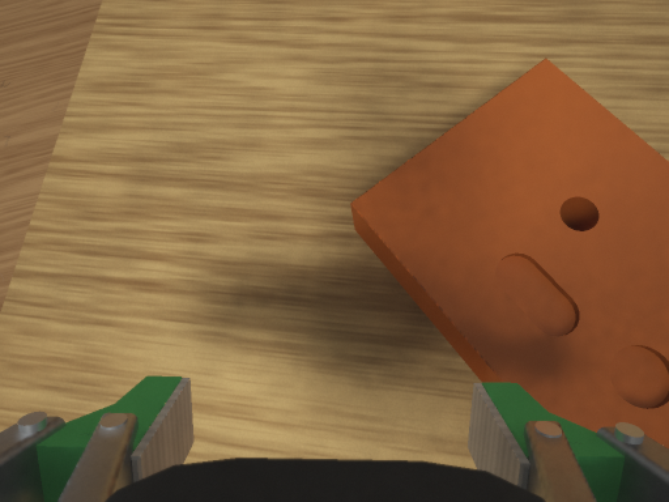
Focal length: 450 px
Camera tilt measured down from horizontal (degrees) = 72
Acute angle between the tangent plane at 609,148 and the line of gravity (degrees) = 90
